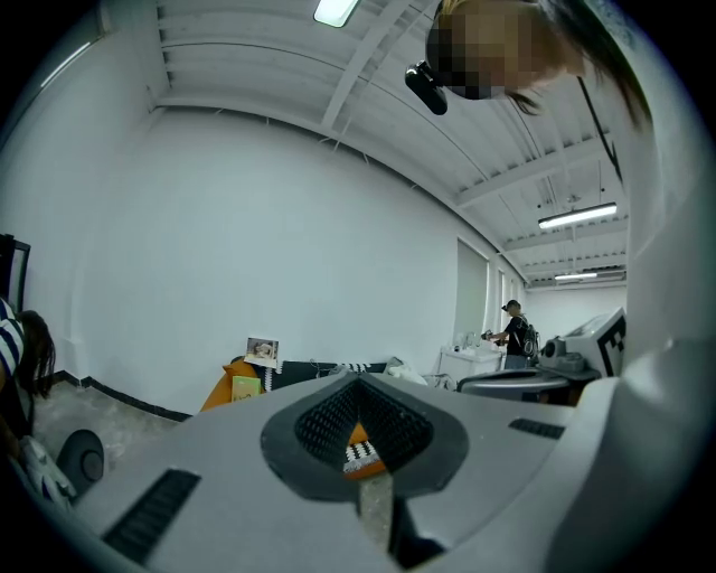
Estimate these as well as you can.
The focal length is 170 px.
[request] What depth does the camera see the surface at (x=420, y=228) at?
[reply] 1839 millimeters
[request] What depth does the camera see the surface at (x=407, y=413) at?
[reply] 61 millimeters
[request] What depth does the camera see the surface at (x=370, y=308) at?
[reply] 1476 millimeters
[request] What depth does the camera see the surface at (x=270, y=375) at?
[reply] 1003 millimeters
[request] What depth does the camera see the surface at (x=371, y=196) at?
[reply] 1579 millimeters
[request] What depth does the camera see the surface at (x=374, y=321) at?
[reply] 1482 millimeters
